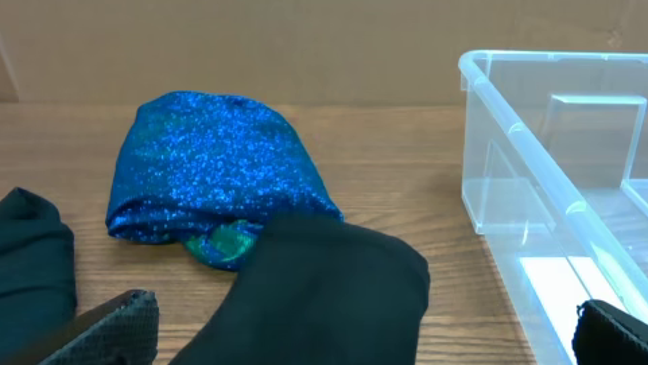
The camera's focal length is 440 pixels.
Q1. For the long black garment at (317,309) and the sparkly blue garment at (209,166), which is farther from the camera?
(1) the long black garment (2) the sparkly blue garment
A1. 2

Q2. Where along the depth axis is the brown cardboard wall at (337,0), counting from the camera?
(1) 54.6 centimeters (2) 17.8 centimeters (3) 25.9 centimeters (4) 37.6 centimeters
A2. 1

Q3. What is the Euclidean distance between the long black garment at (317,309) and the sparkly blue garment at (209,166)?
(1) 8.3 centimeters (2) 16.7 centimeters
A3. 2

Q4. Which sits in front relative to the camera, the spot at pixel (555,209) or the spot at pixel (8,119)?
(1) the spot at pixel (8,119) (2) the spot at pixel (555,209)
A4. 2

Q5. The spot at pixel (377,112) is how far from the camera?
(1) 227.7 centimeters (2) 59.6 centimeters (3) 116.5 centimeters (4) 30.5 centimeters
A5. 2

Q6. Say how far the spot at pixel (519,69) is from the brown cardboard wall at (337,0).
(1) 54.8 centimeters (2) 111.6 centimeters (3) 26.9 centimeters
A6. 3

